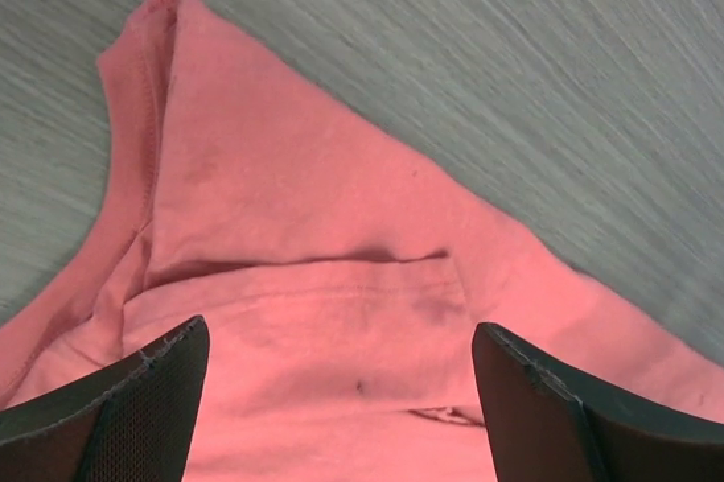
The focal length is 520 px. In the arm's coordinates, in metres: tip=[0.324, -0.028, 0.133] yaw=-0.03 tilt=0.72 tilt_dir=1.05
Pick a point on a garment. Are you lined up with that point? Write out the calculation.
Garment: pixel (342, 270)
Spot straight below the gripper: (253, 248)
Gap right in the image: about 0.044 m
Gap up in the image: about -0.015 m
Image right, in the arm's axes = (cos(yaw), sin(yaw)) = (cos(-0.03), sin(-0.03)) = (1.000, -0.030)
Image up, in the arm's axes = (-sin(yaw), cos(yaw)) = (0.030, 1.000)
Move = gap right * image right + gap up * image up = 0.044 * (1.000, -0.030) + (-0.015) * (0.030, 1.000) = (0.044, -0.016) m
New position = tip + move = (0.324, -0.028) + (0.044, -0.016) = (0.368, -0.044) m
Length of the move = sqrt(0.044^2 + (-0.016)^2) = 0.047 m
Lined up (within 0.02 m)? 0.047 >= 0.02, so no
